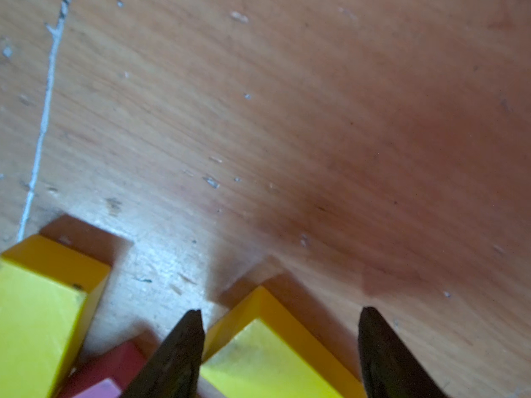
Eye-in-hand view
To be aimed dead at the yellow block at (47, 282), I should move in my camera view up.
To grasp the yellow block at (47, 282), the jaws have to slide left.
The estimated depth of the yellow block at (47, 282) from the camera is 89 mm.
